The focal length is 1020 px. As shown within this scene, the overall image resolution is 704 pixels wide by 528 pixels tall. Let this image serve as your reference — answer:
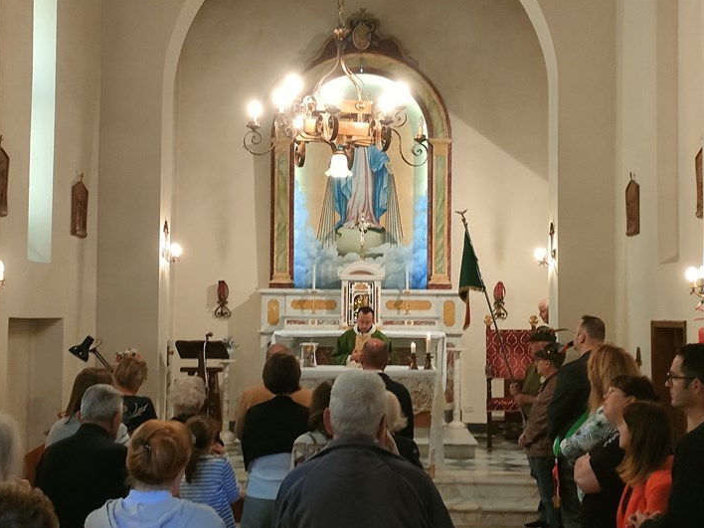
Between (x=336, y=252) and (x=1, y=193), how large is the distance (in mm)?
6403

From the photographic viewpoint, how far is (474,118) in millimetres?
14104

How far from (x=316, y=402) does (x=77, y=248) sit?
22.0 feet

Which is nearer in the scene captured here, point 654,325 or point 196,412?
point 196,412

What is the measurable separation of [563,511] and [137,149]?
6.53 metres

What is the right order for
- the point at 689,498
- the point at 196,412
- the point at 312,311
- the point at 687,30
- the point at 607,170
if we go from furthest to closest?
the point at 312,311
the point at 607,170
the point at 687,30
the point at 196,412
the point at 689,498

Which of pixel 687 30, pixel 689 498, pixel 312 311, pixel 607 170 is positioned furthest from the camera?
pixel 312 311

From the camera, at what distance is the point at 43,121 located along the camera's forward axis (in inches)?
389

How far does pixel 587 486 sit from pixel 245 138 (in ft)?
31.2

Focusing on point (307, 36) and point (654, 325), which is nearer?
point (654, 325)

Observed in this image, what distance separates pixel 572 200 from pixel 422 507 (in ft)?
26.5

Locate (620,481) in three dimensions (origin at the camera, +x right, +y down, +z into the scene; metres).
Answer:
(1.12, 0.90, 4.25)

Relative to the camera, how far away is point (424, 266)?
553 inches

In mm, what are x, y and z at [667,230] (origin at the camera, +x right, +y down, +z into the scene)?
(2795, -299, 9061)

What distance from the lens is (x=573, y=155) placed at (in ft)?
35.2

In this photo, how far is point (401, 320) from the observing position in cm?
1369

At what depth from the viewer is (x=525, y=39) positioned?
46.4 ft

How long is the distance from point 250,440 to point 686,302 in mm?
4616

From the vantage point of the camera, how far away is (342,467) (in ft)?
10.0

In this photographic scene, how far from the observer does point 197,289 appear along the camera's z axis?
45.9ft

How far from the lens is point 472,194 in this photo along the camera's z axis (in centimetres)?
1402

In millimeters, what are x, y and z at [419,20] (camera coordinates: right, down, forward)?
(931, -3379, 14194)

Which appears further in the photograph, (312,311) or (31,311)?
(312,311)
